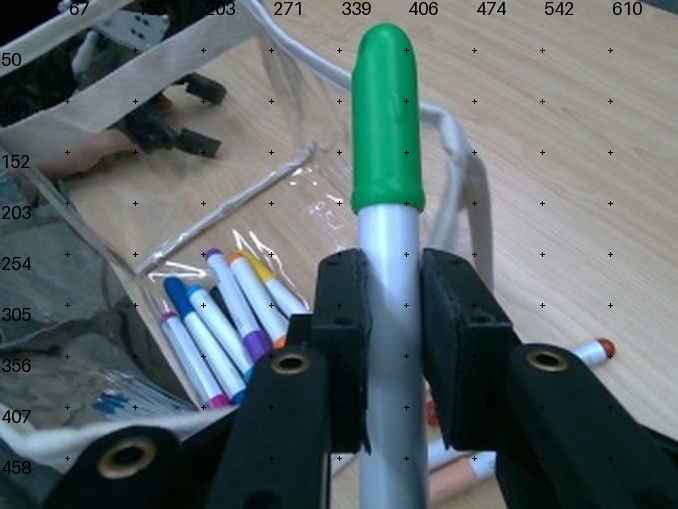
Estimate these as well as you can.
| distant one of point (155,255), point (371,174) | Point (155,255) |
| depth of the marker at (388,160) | 0.115 meters |
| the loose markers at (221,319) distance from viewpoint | 0.355 meters |
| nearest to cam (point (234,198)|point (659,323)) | Point (659,323) |
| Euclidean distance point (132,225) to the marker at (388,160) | 0.389 meters |
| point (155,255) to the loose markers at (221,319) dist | 0.105 meters |
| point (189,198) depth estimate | 0.449 meters |
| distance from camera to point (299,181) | 0.436 meters |
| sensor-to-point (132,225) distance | 0.443 meters |
